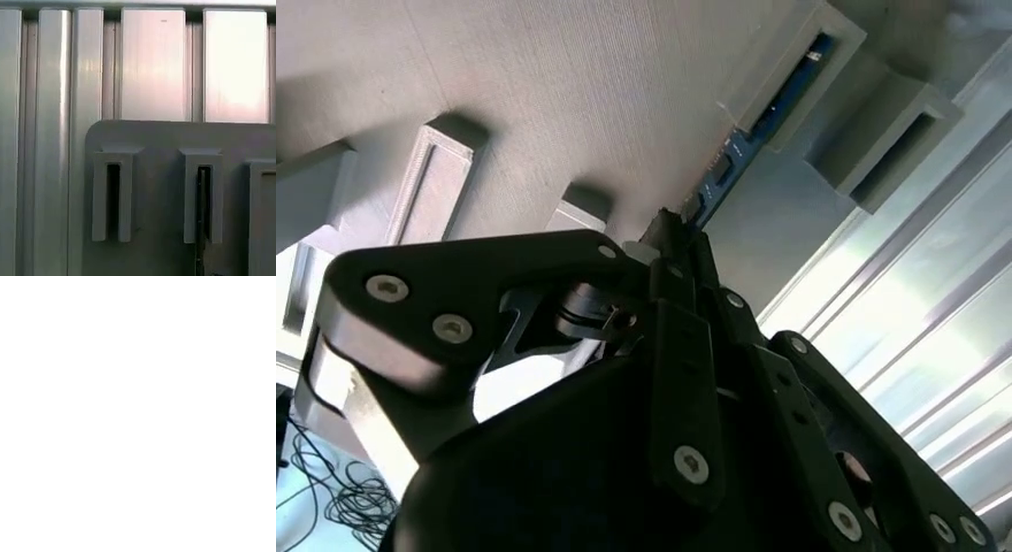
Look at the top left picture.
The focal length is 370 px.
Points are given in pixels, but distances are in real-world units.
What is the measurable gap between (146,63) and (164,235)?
0.080 meters

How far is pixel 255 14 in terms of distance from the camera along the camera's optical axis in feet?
0.576

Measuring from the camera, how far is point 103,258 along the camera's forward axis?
0.549ft

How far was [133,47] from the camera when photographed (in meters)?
0.178

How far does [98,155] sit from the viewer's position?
0.494ft

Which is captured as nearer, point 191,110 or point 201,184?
point 201,184

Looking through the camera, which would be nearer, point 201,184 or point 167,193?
point 201,184

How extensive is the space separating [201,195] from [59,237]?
7.3 cm

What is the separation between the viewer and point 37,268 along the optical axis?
0.177m

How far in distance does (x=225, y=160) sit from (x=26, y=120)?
0.094 meters

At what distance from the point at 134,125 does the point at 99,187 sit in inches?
1.44

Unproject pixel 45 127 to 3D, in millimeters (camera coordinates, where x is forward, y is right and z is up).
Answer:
(180, -43, 5)

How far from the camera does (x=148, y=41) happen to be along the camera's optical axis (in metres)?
0.178

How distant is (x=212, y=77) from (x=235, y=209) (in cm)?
6.2

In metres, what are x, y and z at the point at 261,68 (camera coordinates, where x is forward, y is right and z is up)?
(0.175, 0.059, 0.033)

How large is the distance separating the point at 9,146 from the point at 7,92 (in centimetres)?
2.5

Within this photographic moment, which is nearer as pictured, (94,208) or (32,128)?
(94,208)

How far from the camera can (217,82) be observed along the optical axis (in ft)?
0.575

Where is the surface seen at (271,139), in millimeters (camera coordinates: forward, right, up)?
(164, 60, 0)

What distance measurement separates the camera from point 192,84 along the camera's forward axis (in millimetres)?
179

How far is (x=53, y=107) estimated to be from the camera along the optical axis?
0.180 m
